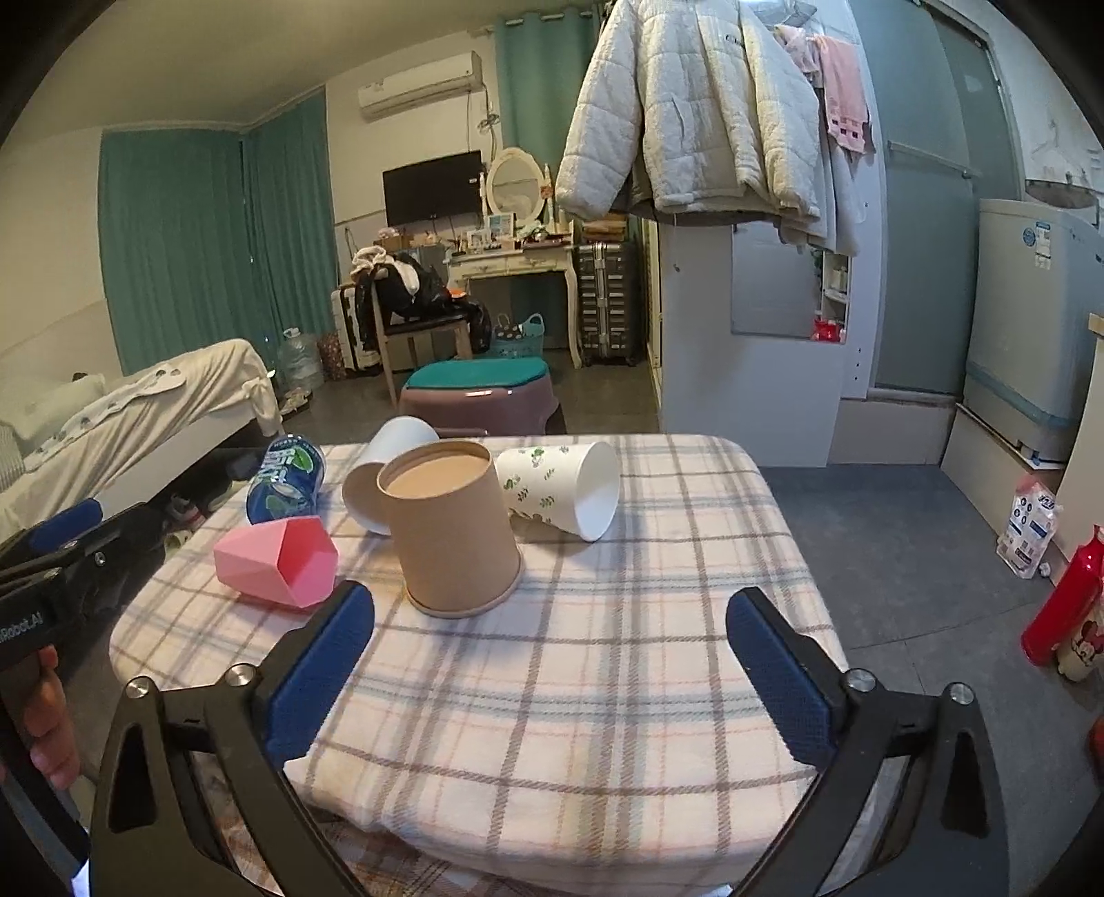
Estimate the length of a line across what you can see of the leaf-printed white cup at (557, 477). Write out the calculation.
Real size ≈ 6.1 cm
Edges: (555, 445), (562, 531)
Size in the image = √((562 − 555)² + (531 − 445)²) = 86 px
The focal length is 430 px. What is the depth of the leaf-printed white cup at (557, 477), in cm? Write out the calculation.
Depth = focal length × real size ÷ size in the image = 430 × 6.1 ÷ 86 = 30.5 cm
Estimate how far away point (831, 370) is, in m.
1.101
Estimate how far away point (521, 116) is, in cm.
202.8
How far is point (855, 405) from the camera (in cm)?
115.4
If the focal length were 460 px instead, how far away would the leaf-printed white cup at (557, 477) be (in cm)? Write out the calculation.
Depth = focal length × real size ÷ size in the image = 460 × 6.1 ÷ 86 = 32.6 cm
